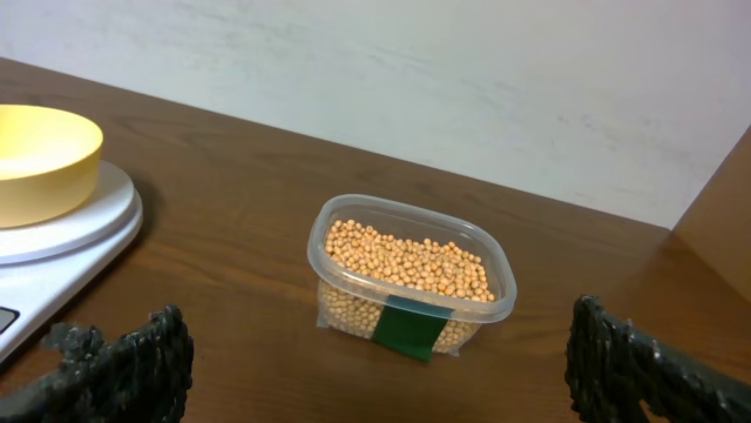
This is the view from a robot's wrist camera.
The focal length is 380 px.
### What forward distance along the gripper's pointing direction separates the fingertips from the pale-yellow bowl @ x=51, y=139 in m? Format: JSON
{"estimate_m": 0.232}

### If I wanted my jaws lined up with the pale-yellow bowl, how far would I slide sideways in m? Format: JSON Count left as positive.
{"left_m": 0.266}

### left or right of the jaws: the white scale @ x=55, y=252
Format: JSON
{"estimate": "left"}

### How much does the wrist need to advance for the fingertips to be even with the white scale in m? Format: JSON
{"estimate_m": 0.152}

